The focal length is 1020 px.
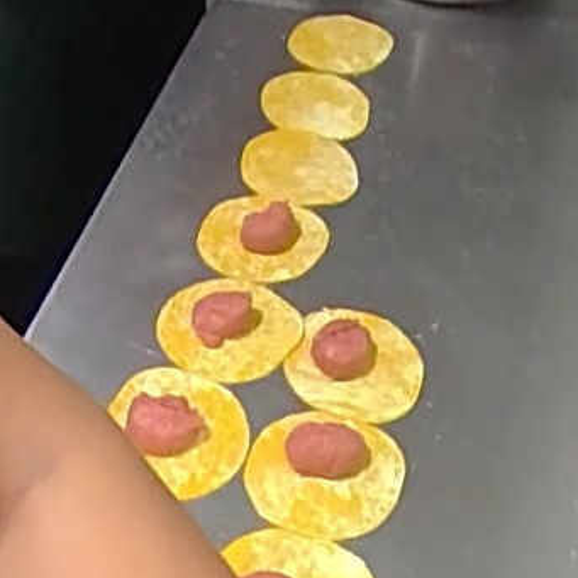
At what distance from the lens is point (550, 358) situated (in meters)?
0.640

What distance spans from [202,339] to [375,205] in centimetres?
18.8

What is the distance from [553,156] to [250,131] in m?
0.234

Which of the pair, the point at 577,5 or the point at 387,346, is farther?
the point at 577,5

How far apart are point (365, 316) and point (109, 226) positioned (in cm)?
19.1

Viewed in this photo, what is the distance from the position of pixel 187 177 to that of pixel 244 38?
0.674 ft

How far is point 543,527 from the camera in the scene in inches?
22.29

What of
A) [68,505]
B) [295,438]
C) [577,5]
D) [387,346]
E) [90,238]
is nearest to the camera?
[68,505]

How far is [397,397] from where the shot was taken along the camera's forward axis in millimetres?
613

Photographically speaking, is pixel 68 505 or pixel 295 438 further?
pixel 295 438

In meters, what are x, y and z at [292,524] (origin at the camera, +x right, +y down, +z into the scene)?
(0.002, 0.124, 0.546)

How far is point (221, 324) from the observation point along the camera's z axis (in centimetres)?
62.9

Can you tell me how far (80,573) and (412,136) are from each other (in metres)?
0.568

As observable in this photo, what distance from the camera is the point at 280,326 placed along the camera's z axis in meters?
0.646

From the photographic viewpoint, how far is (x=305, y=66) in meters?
0.844

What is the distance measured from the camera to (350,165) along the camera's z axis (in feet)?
2.475

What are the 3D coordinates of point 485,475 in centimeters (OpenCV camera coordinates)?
(11.1, 10.5, 58.2)

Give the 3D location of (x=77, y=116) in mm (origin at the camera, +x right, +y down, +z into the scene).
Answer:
(-213, -174, 1012)

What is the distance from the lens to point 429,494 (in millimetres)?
581

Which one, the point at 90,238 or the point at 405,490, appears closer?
the point at 405,490

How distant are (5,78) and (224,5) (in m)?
0.246

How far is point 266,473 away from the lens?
573 millimetres

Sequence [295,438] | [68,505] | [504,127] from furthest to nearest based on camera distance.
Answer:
1. [504,127]
2. [295,438]
3. [68,505]
